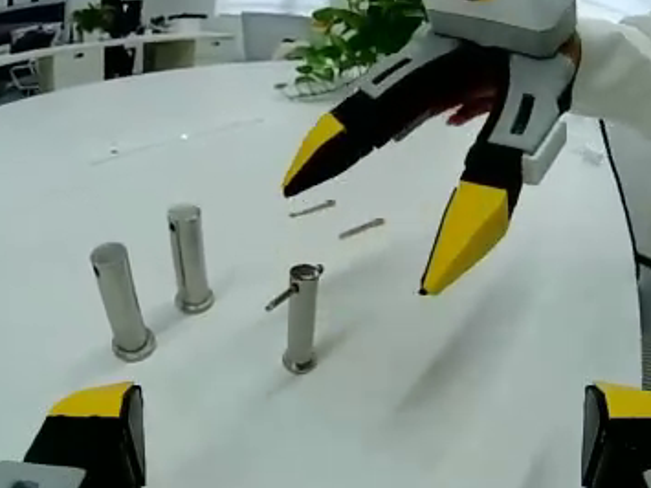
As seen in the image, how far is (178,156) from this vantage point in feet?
1.452

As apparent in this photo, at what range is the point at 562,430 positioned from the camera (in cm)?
17.3

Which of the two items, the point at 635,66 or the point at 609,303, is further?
the point at 609,303

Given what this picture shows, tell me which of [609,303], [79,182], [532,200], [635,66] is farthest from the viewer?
[532,200]

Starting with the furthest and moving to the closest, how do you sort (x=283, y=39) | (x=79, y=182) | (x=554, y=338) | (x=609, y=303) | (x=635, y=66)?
(x=283, y=39)
(x=79, y=182)
(x=609, y=303)
(x=554, y=338)
(x=635, y=66)

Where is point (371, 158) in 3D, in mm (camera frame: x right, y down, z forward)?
(60, -112, 500)

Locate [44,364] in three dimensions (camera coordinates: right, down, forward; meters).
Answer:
(-0.163, 0.071, 0.174)

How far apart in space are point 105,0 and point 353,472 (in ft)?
14.151

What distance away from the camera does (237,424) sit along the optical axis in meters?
0.171

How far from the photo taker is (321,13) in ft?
2.631

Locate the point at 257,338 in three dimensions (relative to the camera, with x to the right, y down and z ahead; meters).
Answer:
(-0.040, 0.056, 0.223)

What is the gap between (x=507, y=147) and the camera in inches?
5.78

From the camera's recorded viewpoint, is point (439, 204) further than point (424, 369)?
Yes

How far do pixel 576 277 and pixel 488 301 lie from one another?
116 mm

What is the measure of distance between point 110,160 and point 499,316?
1.452 ft

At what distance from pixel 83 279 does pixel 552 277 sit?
0.379 metres

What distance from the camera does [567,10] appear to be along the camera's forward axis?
5.43 inches

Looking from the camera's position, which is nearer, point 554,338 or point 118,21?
point 554,338

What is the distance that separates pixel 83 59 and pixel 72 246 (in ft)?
8.777

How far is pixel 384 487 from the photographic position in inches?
5.91

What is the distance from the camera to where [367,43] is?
766mm

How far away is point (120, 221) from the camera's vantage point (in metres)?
0.308

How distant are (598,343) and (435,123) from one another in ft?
1.948
